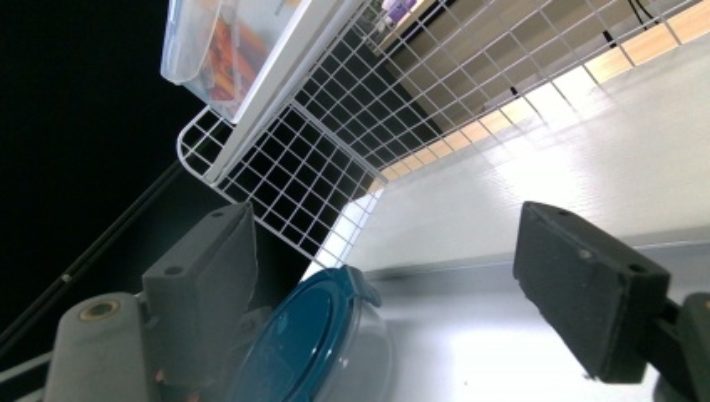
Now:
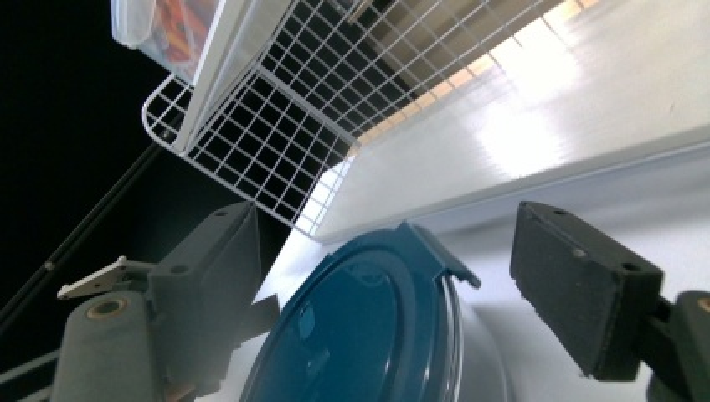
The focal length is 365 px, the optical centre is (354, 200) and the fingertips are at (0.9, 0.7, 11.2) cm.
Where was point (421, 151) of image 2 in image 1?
[454, 197]
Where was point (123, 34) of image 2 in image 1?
[171, 72]
